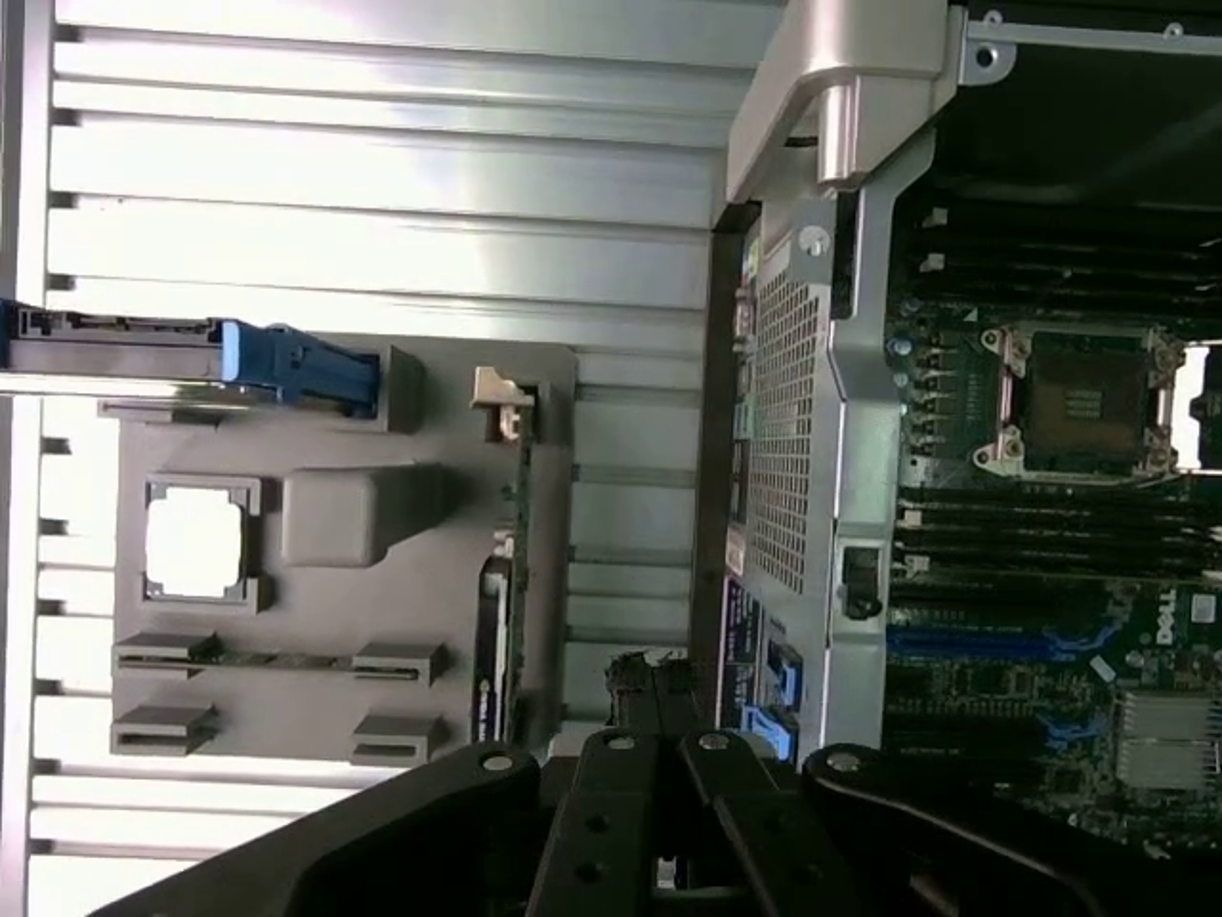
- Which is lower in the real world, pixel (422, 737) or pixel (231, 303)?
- pixel (231, 303)
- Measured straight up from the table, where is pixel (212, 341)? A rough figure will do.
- 6 in
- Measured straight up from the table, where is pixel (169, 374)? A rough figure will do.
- 6 in
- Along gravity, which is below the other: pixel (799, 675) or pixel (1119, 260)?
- pixel (1119, 260)
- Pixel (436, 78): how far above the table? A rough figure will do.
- 0 in
